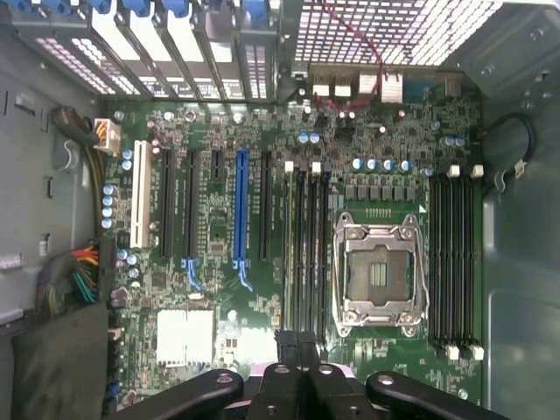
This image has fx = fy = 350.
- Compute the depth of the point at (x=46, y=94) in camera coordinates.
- About 9 inches.
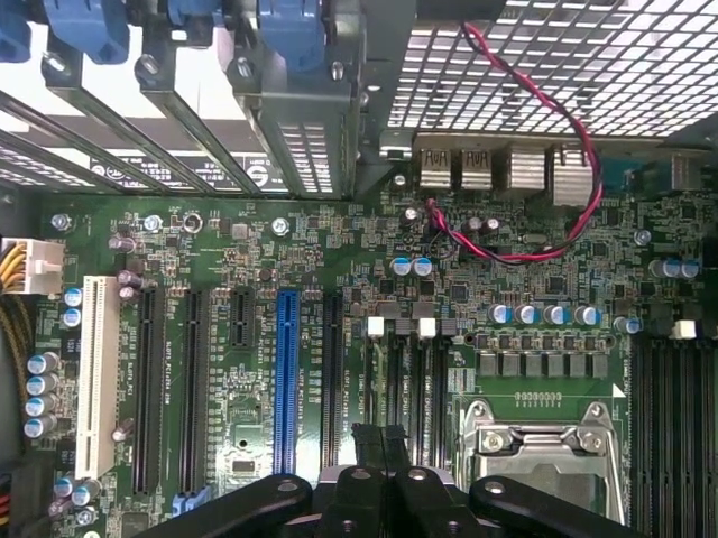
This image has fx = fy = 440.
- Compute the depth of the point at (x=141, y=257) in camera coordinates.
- About 8 inches.
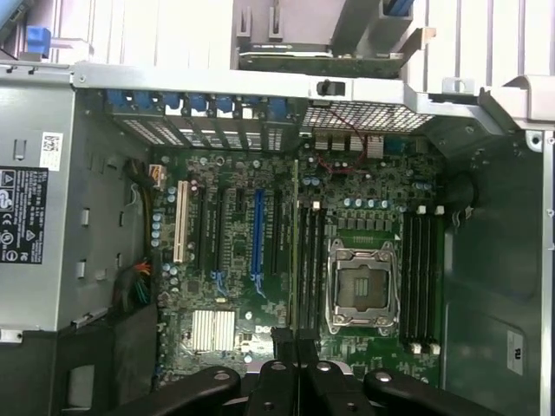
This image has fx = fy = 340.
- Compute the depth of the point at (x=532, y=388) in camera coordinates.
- About 9 inches.
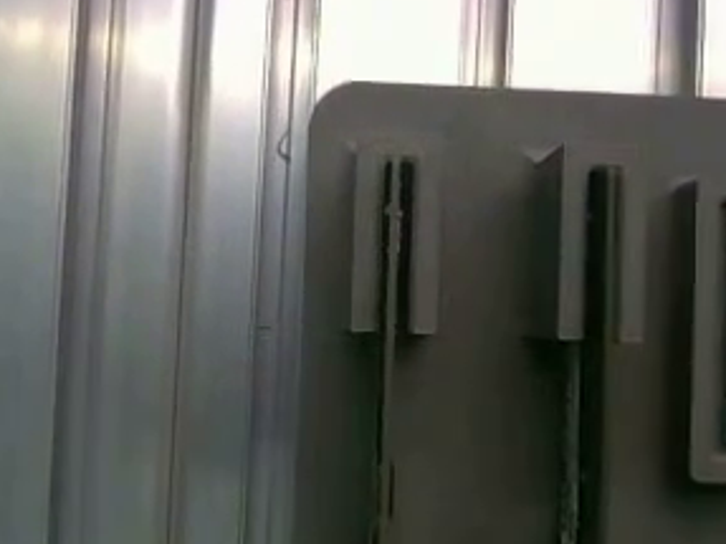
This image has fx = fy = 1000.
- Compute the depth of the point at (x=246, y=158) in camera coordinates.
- About 8 inches.
